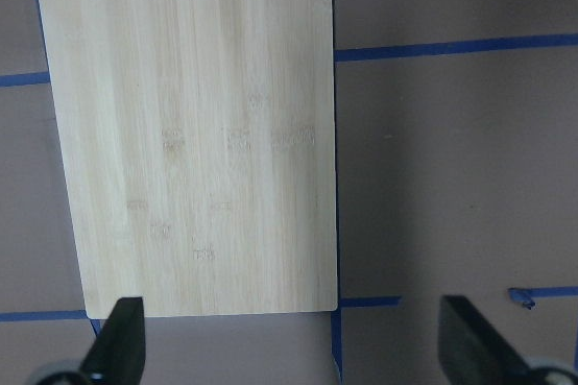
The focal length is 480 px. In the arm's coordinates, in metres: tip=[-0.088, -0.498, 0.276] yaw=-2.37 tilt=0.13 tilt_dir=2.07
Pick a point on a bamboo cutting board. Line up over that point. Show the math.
Bamboo cutting board: at (190, 61)
Going straight down, the gripper lands at: (275, 132)
Error right in the image ≈ -0.072 m
Error up in the image ≈ 0.061 m
Image right, in the arm's axes = (cos(yaw), sin(yaw)) = (cos(-2.37), sin(-2.37)) = (-0.717, -0.697)
Image up, in the arm's axes = (-sin(yaw), cos(yaw)) = (0.697, -0.717)
Move = error right × image right + error up × image up = -0.072 × (-0.717, -0.697) + 0.061 × (0.697, -0.717) = (0.094, 0.006) m
Target = tip + move = (-0.088, -0.498) + (0.094, 0.006) = (0.006, -0.492) m
Distance to move = √(0.094² + 0.006²) = 0.094 m
Lined up already (within 0.02 m)? 0.094 ≥ 0.02, so no
